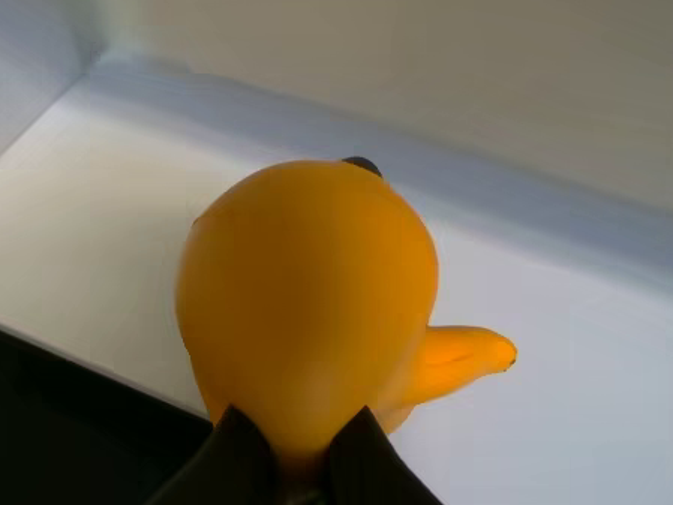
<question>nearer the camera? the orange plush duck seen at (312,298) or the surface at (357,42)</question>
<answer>orange plush duck seen at (312,298)</answer>
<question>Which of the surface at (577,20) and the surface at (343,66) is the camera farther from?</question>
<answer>surface at (343,66)</answer>
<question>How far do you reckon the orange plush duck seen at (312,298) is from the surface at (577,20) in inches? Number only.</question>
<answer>8.4</answer>
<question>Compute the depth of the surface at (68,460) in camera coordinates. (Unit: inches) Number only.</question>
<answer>9.9</answer>
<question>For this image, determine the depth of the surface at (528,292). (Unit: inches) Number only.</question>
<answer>9.9</answer>
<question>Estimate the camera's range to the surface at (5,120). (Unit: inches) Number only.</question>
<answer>9.7</answer>
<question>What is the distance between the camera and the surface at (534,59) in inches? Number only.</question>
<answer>9.5</answer>
